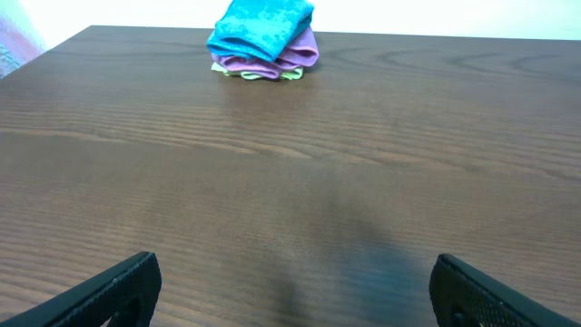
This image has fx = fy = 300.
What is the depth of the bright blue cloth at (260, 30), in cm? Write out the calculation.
Real size ≈ 12.3 cm
Opposite edges: (213, 30), (302, 30)
Size in the image = 302 − 213 = 89 px
Distance = focal length × real size / size in the image = 300 × 12.3 / 89 = 41.5 cm
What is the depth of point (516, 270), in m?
0.229
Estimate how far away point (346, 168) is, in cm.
31.0
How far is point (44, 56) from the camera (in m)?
0.524
